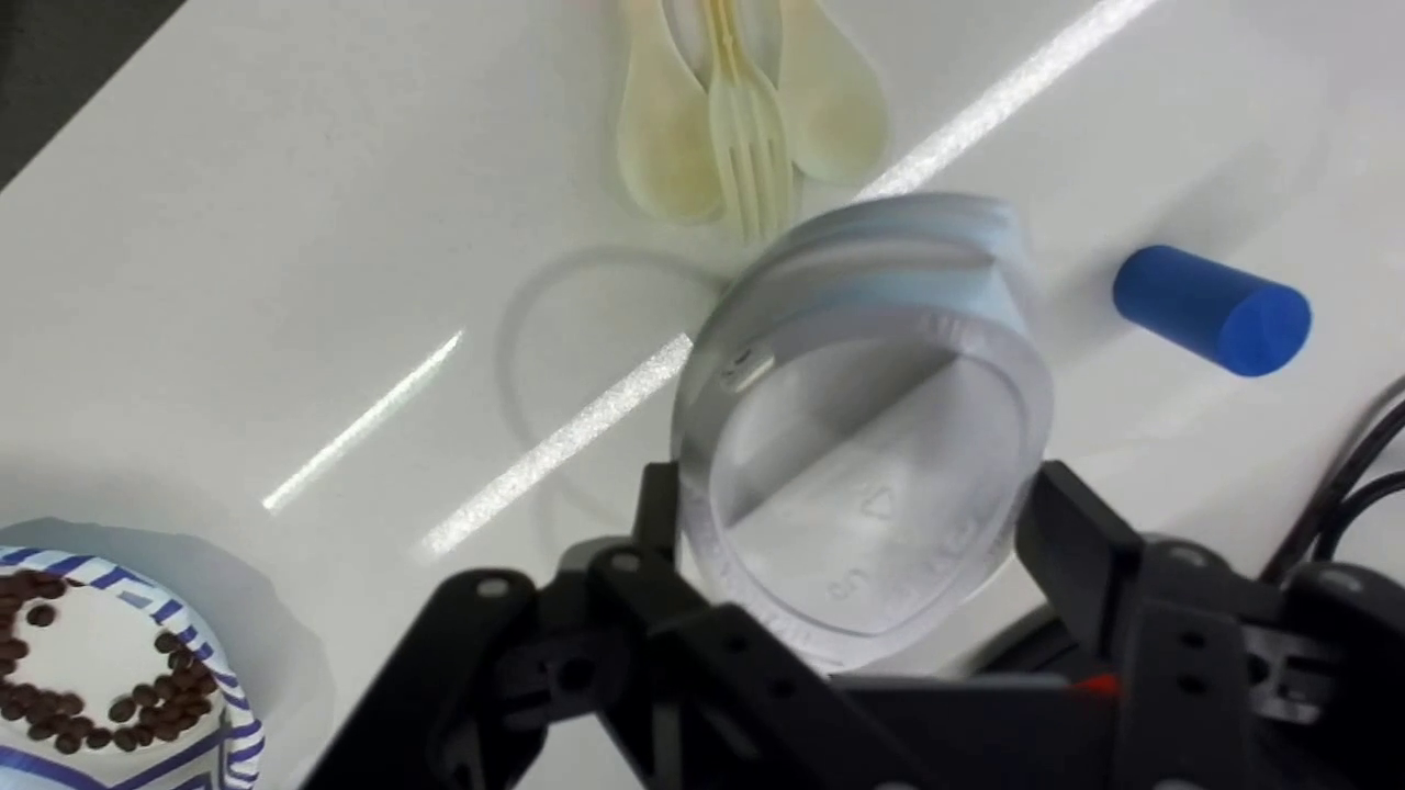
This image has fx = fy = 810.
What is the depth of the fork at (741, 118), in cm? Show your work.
Physical size: about 2.2 cm
Opposite edges: (709, 124), (779, 112)
Apparent size = sqrt((779 - 709)^2 + (124 - 112)^2) = 71 px
Distance = focal length * physical size / apparent size = 810 * 2.2 / 71 = 25.1 cm
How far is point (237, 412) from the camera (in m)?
0.289
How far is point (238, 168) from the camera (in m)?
0.258
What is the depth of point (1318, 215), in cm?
29.5
